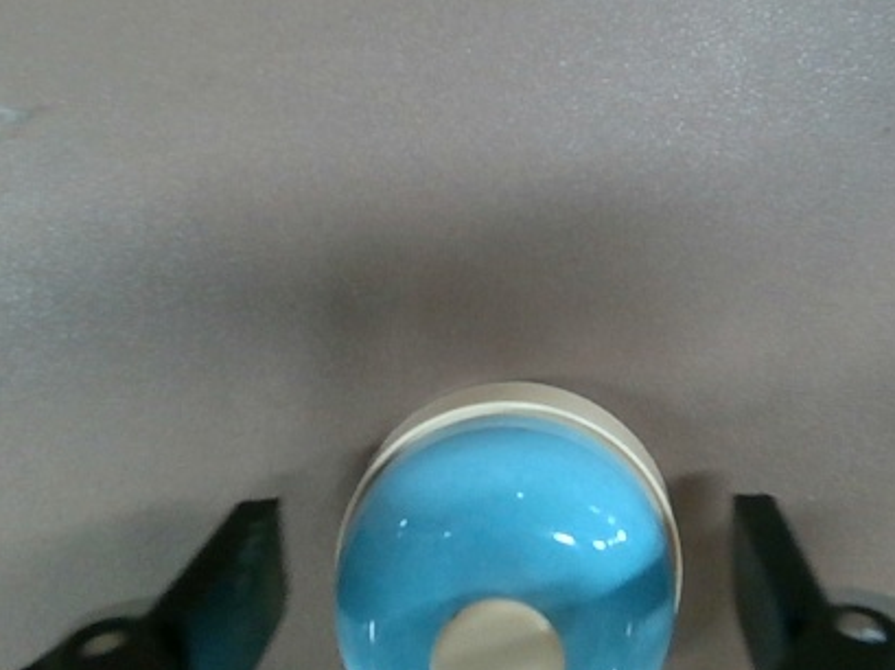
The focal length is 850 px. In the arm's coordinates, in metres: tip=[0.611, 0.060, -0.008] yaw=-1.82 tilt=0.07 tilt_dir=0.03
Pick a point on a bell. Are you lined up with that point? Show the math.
Bell: at (508, 559)
Spot straight below the gripper: (507, 519)
Offset right in the picture ≈ 0.003 m
Offset up in the picture ≈ 0.011 m (as if seen from straight overhead; perspective puts the point's pixel below the landing spot)
Picture right, in the arm's axes = (cos(yaw), sin(yaw)) = (cos(-1.82), sin(-1.82)) = (-0.247, -0.969)
Picture up, in the arm's axes = (-sin(yaw), cos(yaw)) = (0.969, -0.247)
Move = offset right × picture right + offset up × picture up = 0.003 × (-0.247, -0.969) + 0.011 × (0.969, -0.247) = (0.010, -0.006) m
Goal = tip + move = (0.611, 0.060) + (0.010, -0.006) = (0.621, 0.054) m
Length of the move = √(0.010² + (-0.006)²) = 0.012 m
Lined up (within 0.02 m)? 0.012 < 0.02, so yes
